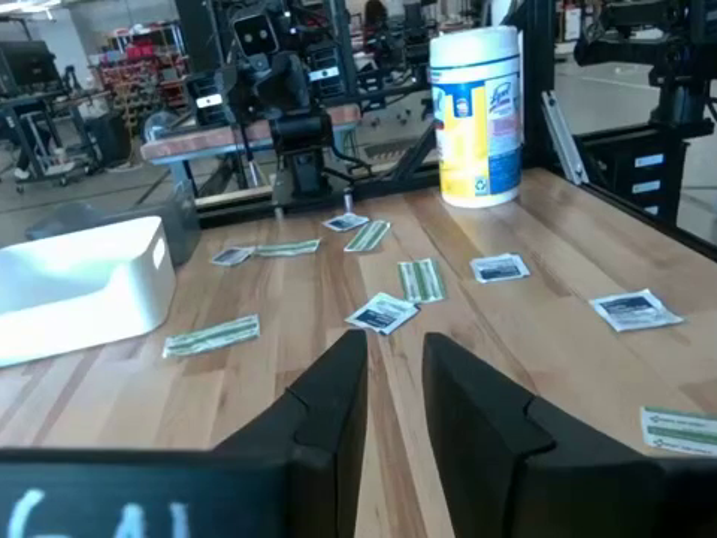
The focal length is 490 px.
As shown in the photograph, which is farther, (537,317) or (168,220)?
(168,220)

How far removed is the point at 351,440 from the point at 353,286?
17.28 inches

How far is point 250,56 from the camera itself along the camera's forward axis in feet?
1.821

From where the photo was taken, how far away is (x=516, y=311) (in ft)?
1.369

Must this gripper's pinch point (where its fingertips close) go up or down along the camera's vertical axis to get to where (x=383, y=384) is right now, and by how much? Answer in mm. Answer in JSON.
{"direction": "down", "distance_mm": 66}

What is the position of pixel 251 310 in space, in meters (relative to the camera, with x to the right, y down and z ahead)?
(-0.110, 0.042, 0.497)

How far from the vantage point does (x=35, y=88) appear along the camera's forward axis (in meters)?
4.442

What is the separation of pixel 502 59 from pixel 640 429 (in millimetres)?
441

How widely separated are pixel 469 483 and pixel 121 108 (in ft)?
17.783

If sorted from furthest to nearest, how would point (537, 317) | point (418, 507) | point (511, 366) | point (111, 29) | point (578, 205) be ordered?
point (111, 29) > point (578, 205) > point (537, 317) > point (511, 366) > point (418, 507)

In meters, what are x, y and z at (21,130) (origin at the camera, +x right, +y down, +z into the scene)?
(-3.144, -1.289, 4.488)

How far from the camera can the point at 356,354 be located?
0.091 metres

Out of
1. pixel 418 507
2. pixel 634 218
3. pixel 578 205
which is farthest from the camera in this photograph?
pixel 578 205

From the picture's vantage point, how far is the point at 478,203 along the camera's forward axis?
0.637 metres

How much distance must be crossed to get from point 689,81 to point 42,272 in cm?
93.8

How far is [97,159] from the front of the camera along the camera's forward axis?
15.382 feet

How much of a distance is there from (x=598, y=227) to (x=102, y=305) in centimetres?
51.8

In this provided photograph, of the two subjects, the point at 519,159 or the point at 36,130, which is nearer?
the point at 519,159

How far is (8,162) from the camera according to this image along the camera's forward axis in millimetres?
4881

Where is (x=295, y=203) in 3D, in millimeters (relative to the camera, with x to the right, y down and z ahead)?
(-96, -98, 735)

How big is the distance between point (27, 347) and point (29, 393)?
2.29 inches

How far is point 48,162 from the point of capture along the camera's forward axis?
465.8 cm

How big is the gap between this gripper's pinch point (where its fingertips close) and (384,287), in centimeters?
38.5

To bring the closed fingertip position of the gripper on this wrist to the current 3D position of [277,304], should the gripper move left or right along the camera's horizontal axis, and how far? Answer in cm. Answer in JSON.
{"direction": "left", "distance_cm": 9.4}

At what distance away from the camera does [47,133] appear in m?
4.625

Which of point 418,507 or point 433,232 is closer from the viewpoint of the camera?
point 418,507

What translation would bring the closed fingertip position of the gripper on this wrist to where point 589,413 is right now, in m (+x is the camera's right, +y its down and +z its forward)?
(0.136, 0.071, 0.194)
